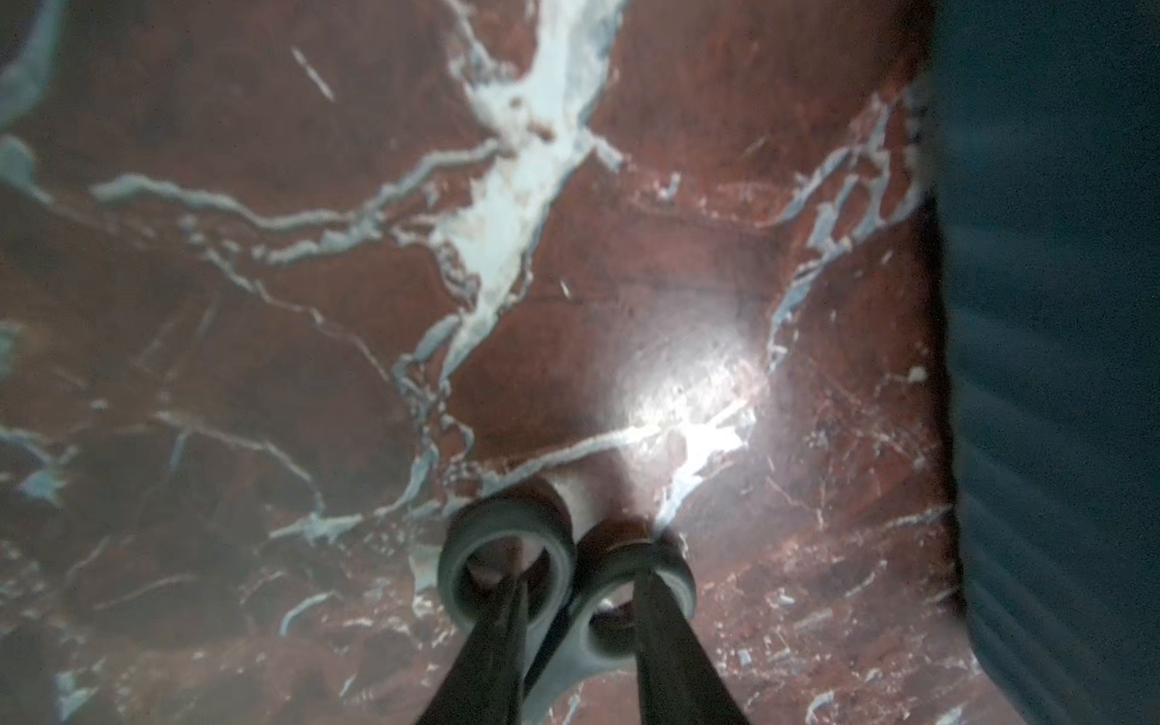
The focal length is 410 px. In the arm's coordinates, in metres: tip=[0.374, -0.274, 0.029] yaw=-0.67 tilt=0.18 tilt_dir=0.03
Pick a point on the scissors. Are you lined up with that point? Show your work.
Scissors: at (577, 638)
Going straight down, the gripper lands at: (578, 580)
Gap right in the picture ≈ 0.000 m
Gap up in the picture ≈ -0.016 m
Picture right, in the arm's axes = (cos(yaw), sin(yaw)) = (cos(-0.67), sin(-0.67)) = (0.784, -0.621)
Picture up, in the arm's axes = (-sin(yaw), cos(yaw)) = (0.621, 0.784)
Move = gap right × picture right + gap up × picture up = 0.000 × (0.784, -0.621) + (-0.016) × (0.621, 0.784) = (-0.010, -0.013) m
Target = tip + move = (0.374, -0.274) + (-0.010, -0.013) = (0.364, -0.287) m
Distance to move = √((-0.010)² + (-0.013)²) = 0.016 m
Lined up (within 0.02 m)? 0.016 < 0.02, so yes
